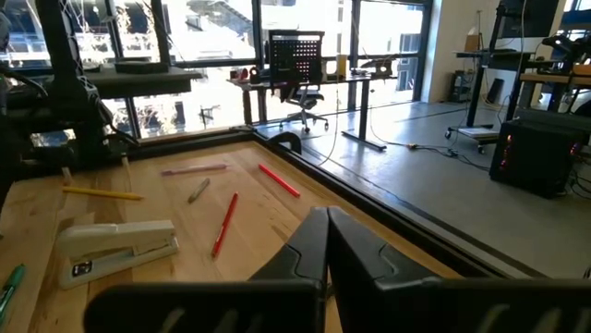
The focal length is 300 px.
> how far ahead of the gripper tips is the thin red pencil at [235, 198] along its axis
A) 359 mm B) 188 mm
A)
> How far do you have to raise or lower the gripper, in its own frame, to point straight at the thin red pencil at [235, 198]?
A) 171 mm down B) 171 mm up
A)
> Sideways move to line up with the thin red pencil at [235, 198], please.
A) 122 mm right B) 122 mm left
B)
